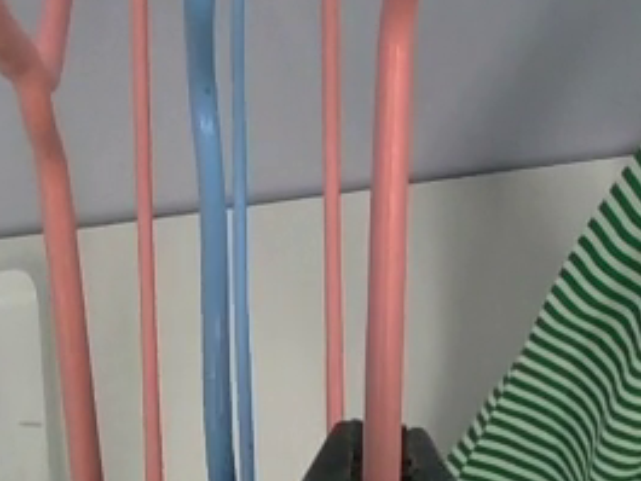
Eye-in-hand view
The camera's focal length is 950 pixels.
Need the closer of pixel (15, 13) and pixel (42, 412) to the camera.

pixel (15, 13)

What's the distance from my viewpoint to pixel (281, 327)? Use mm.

572

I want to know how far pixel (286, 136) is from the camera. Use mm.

552

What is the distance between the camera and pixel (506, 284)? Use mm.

588

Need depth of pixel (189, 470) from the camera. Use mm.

532

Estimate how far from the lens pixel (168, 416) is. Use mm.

546

